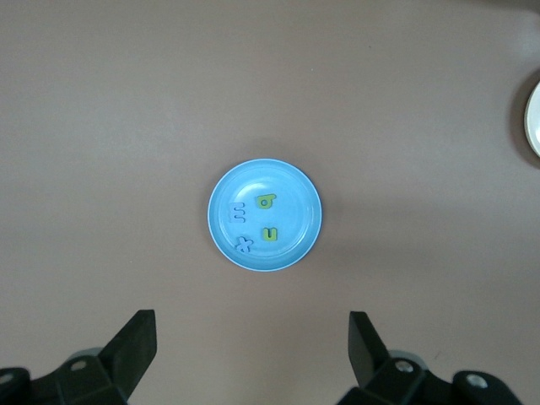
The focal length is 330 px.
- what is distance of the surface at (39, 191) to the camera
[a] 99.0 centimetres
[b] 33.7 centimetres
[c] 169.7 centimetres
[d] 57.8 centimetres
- d
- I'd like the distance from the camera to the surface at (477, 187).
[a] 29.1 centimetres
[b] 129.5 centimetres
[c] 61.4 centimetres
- c
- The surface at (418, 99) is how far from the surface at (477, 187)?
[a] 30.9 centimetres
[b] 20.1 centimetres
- b
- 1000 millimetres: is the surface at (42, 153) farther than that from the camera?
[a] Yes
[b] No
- b
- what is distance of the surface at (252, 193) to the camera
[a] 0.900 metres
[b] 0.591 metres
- b
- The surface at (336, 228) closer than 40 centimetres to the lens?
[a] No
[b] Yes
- a
